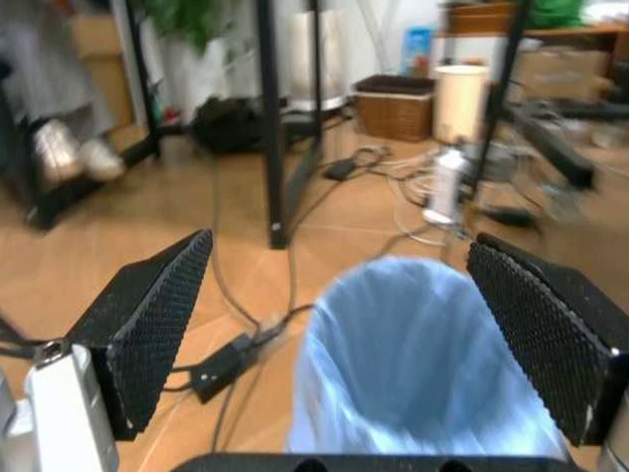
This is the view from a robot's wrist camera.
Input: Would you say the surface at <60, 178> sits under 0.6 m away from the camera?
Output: no
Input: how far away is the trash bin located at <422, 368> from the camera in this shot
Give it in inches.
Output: 17.4 in
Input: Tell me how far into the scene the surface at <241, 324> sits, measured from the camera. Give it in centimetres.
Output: 73.5 cm
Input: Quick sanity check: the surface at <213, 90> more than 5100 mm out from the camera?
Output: no
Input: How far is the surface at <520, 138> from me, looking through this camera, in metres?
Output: 1.596 m
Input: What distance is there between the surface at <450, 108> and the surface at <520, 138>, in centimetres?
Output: 35.8 cm
